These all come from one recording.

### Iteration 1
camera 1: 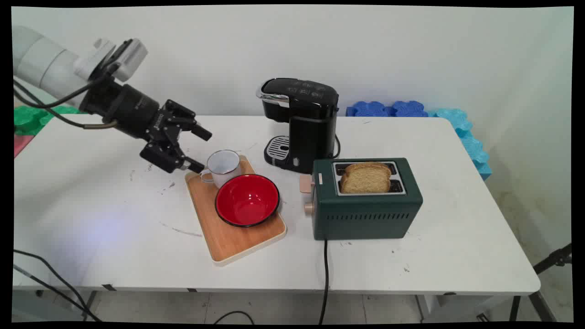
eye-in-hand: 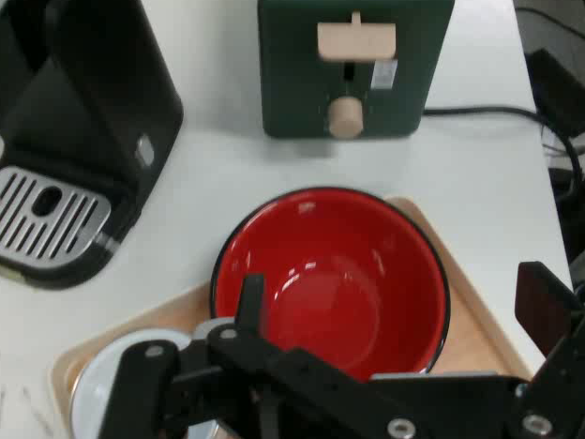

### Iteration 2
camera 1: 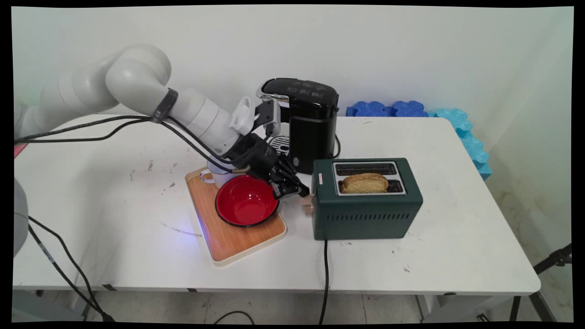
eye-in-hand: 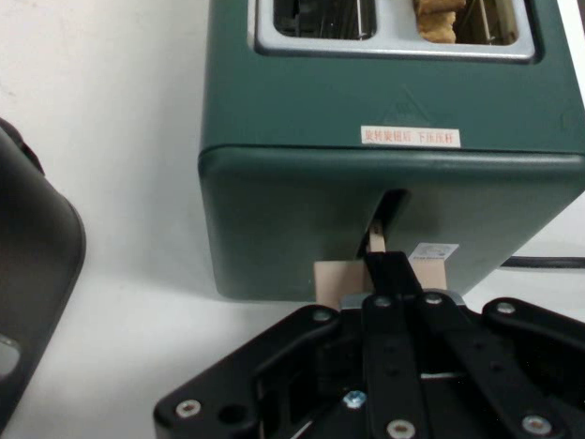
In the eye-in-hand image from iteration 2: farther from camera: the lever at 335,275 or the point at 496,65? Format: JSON {"value": "lever at 335,275"}
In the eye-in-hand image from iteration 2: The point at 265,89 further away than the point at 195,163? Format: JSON {"value": false}
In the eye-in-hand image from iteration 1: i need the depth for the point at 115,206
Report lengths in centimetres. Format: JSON {"value_cm": 43.8}
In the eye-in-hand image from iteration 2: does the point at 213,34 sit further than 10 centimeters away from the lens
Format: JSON {"value": true}
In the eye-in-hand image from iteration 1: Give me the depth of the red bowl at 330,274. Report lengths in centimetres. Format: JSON {"value_cm": 42.5}
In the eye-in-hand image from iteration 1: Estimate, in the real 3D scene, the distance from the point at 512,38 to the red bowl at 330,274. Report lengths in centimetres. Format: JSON {"value_cm": 30.5}
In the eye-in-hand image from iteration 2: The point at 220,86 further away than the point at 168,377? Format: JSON {"value": false}
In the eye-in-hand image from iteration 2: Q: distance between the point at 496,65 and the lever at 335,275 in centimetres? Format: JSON {"value_cm": 9.1}
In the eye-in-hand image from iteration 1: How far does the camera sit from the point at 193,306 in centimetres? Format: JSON {"value_cm": 42.3}
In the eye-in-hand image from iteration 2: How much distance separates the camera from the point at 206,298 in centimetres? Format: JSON {"value_cm": 30.8}
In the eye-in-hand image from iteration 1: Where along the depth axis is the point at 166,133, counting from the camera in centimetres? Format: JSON {"value_cm": 47.1}
